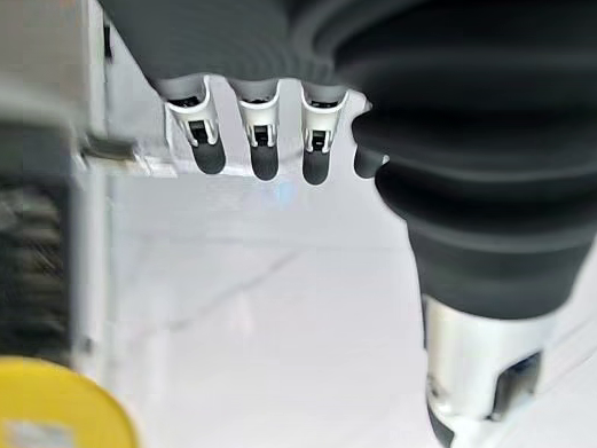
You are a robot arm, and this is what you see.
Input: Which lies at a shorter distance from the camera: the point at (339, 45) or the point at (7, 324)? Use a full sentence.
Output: Of the point at (339, 45) and the point at (7, 324), nearest the camera position is the point at (339, 45).
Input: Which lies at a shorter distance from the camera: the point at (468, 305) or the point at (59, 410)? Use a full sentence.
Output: Of the point at (468, 305) and the point at (59, 410), nearest the camera position is the point at (468, 305).
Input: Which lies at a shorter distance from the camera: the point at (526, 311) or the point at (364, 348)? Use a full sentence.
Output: Of the point at (526, 311) and the point at (364, 348), nearest the camera position is the point at (526, 311).
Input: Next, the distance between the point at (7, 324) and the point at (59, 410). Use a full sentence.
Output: As the crow flies, the point at (7, 324) to the point at (59, 410) is 16.9 centimeters.
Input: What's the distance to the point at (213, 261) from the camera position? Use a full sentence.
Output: The camera is separated from the point at (213, 261) by 62.5 centimeters.
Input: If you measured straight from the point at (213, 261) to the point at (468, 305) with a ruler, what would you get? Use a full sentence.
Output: distance from the point at (213, 261) to the point at (468, 305) is roughly 58.9 centimeters
